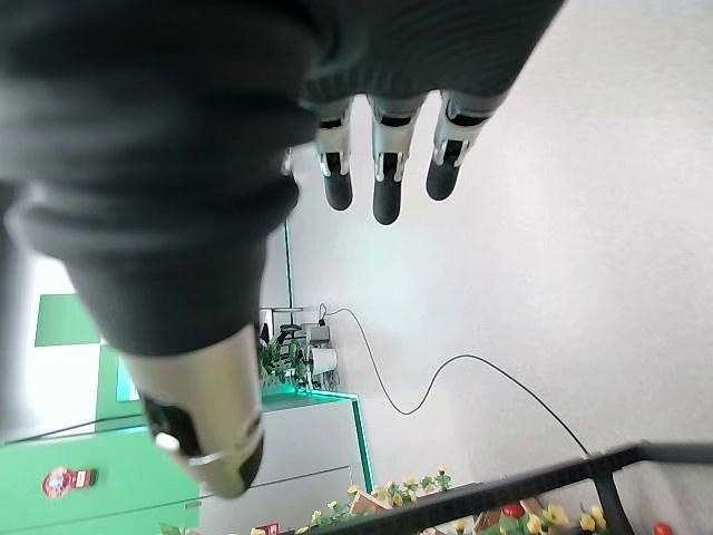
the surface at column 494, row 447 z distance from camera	1028 mm
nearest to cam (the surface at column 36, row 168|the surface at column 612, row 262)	The surface at column 36, row 168
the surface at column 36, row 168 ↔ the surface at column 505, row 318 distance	1071 mm
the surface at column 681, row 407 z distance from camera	602 mm
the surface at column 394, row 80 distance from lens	77 mm
